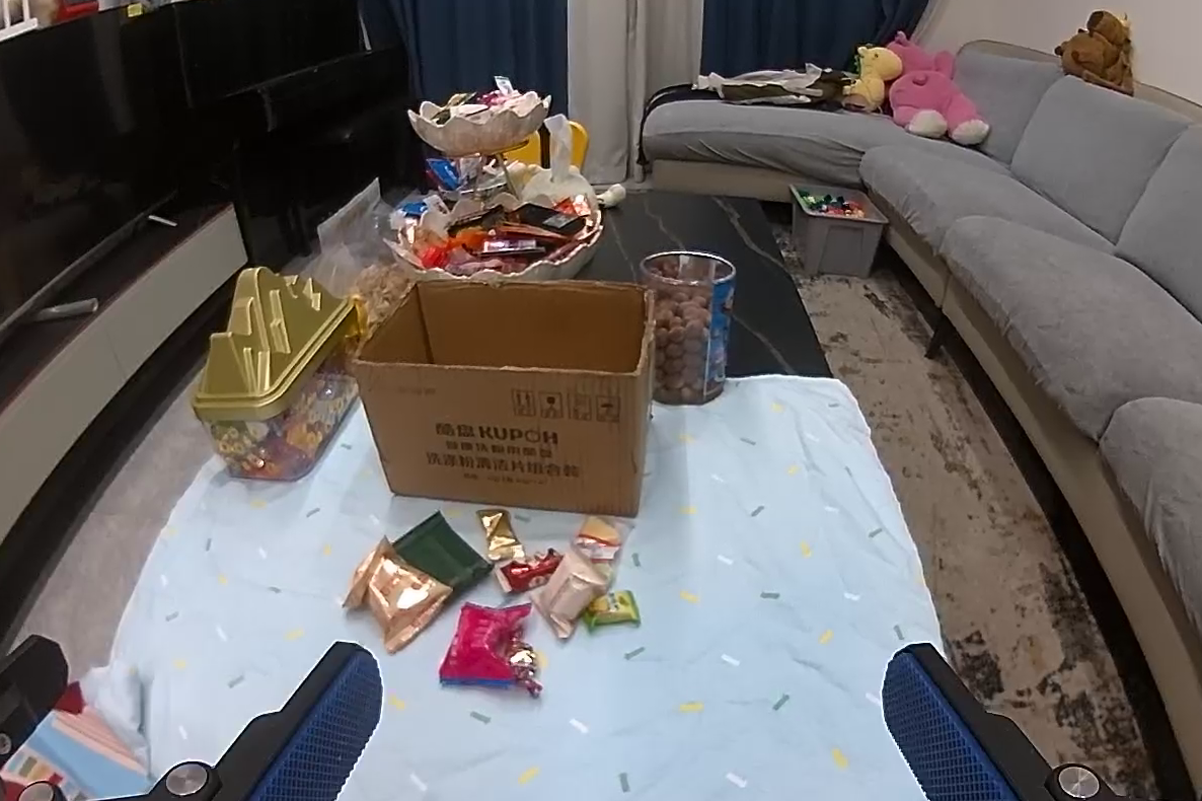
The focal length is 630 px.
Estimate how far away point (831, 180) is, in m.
1.903
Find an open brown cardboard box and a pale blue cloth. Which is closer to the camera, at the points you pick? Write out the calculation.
Open brown cardboard box: at (513, 414), depth ≈ 47.6 cm
Pale blue cloth: at (726, 738), depth ≈ 38.9 cm
Comparison: 38.9 < 47.6
Closer to the camera: pale blue cloth
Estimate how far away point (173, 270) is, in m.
1.304
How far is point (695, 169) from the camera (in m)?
1.963
